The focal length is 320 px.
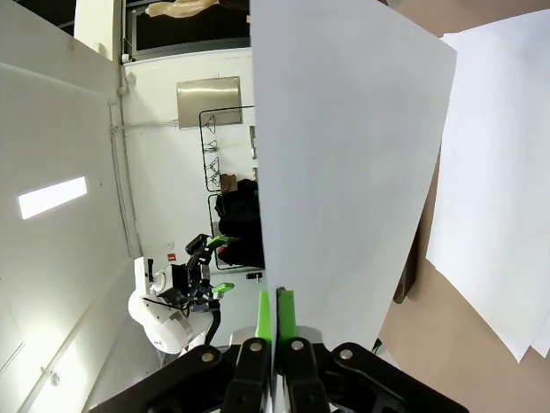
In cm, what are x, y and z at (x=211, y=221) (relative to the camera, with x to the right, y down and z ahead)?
(-87.5, 19.9, 433.3)

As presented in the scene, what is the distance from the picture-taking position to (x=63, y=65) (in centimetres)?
239.4

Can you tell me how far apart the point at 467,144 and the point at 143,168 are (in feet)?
14.164

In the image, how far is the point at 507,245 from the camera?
253mm

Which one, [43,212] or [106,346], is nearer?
[43,212]

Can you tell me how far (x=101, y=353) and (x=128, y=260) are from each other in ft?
4.637

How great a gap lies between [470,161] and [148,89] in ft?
14.324

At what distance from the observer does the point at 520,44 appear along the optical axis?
194mm

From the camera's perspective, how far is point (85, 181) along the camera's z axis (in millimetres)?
2928

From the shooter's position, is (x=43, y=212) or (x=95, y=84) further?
(x=95, y=84)

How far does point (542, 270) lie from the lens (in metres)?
0.206

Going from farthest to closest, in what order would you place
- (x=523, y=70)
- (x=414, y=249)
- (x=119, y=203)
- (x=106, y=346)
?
(x=119, y=203), (x=106, y=346), (x=414, y=249), (x=523, y=70)

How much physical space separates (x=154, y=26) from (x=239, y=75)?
1.477 metres

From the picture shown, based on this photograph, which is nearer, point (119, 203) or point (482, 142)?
point (482, 142)

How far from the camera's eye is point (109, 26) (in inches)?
131.89

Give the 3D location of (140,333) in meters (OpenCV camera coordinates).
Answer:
(-1.820, 1.703, 3.817)

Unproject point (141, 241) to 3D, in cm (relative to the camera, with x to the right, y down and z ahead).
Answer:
(-191.9, 49.4, 430.1)

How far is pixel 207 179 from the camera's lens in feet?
13.810

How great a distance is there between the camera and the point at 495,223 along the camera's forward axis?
271mm

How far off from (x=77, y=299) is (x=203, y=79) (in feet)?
10.053

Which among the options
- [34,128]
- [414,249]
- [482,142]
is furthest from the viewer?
[34,128]

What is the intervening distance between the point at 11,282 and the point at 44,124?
1366 millimetres

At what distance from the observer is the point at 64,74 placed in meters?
2.434
